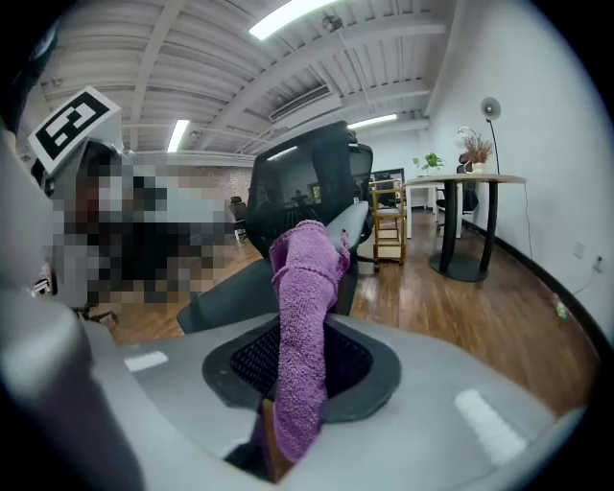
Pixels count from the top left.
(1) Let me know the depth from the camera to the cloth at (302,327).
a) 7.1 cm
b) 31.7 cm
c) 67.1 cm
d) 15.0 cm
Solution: a) 7.1 cm
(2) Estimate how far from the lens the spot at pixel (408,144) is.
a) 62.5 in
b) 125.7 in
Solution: b) 125.7 in
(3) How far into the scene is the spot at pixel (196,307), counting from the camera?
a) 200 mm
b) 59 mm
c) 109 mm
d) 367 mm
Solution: d) 367 mm
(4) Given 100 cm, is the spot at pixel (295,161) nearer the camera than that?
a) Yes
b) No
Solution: a) Yes
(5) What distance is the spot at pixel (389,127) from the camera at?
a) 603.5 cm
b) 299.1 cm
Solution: b) 299.1 cm
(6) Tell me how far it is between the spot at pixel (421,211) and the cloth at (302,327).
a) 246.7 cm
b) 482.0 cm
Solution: b) 482.0 cm
